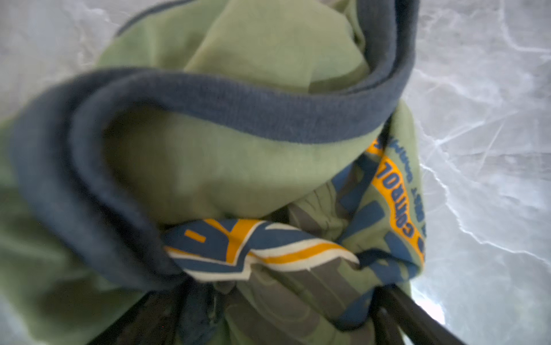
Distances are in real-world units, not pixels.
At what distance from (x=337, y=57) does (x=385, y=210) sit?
0.200 feet

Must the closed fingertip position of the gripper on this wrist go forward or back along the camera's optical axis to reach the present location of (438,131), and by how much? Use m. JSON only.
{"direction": "forward", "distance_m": 0.025}

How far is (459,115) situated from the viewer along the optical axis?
117 mm

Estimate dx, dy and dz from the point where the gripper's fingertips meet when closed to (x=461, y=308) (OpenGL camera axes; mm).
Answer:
(114, -27, -23)

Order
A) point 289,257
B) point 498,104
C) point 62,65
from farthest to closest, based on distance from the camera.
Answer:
1. point 62,65
2. point 498,104
3. point 289,257

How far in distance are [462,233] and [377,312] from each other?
0.085 metres

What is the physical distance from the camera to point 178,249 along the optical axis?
0.067m

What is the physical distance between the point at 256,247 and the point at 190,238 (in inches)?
0.95

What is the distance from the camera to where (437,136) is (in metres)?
0.119

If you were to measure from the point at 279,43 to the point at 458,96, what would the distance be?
12.0cm

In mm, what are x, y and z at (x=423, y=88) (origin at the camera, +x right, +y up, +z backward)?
(93, 47, -120)

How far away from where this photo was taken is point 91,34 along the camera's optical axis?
0.150 meters

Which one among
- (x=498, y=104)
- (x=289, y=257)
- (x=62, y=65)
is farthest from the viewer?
(x=62, y=65)

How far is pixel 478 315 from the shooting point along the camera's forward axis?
116 mm

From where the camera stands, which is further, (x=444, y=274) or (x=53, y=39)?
(x=53, y=39)

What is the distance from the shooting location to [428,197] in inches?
4.71

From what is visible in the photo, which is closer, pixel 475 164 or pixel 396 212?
pixel 396 212

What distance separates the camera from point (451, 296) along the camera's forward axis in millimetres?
118

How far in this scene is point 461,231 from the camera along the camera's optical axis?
0.385ft

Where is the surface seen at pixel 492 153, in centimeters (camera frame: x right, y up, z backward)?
(13.0, 0.9, -11.5)

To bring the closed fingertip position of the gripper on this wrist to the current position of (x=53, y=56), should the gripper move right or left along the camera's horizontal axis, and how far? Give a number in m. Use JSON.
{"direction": "left", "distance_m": 0.178}

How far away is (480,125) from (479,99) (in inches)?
0.56

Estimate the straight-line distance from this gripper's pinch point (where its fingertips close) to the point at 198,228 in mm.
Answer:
47

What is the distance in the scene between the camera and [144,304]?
6.8 centimetres

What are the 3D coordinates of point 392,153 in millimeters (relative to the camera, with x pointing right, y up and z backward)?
(52, 7, -85)

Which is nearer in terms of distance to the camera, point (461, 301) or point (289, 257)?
point (289, 257)

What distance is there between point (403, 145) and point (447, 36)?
0.087 metres
